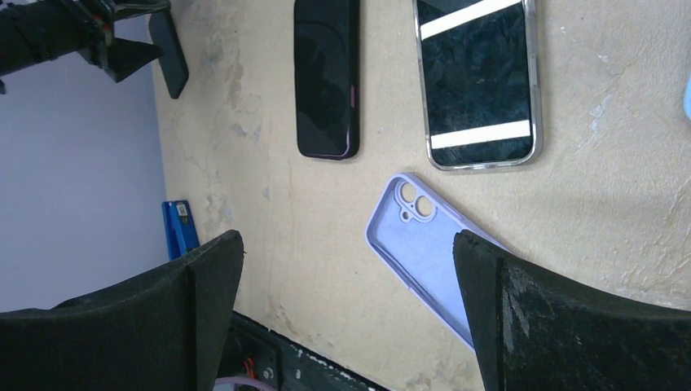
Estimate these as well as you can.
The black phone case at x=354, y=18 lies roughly 21.6cm from the fingertips.
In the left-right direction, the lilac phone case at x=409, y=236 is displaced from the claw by 4.8cm right.
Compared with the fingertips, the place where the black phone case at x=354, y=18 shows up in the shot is higher.
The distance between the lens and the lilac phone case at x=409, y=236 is 28.6cm.
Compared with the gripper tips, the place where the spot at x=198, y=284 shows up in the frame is lower.
